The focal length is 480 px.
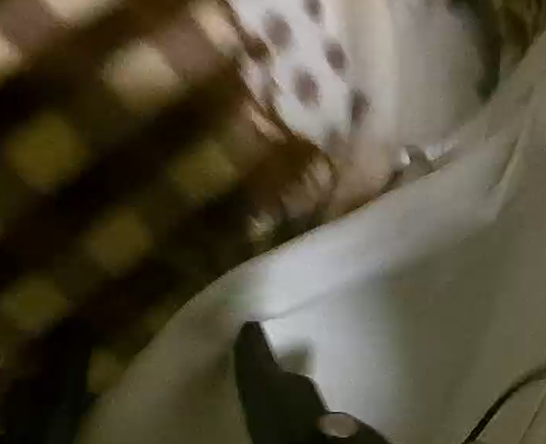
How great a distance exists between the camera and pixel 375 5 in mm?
148

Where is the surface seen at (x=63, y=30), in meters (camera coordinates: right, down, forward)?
(-0.048, -0.046, 0.100)

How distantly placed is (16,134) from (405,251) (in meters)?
0.118

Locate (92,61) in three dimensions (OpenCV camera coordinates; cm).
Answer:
(-4.2, -3.9, 10.5)

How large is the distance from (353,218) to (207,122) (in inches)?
2.02

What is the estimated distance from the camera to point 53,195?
0.351ft

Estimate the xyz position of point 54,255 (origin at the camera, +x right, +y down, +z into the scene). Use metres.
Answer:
(-0.054, 0.009, 0.111)

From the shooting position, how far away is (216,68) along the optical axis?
0.399 ft

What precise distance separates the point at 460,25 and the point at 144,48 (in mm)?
145

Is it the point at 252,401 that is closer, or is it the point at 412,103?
the point at 252,401

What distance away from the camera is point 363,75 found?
0.492ft

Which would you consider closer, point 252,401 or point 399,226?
point 252,401

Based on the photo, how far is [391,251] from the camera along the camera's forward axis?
14.8 cm

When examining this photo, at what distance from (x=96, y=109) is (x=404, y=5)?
0.121 meters

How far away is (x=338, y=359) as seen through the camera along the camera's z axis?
0.141 meters

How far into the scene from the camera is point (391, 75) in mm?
150

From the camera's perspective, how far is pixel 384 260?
14.7cm

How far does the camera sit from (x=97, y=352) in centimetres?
12.1

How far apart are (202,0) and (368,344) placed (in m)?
0.111

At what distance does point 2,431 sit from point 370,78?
14.2 cm

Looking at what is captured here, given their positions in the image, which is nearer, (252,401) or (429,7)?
(252,401)
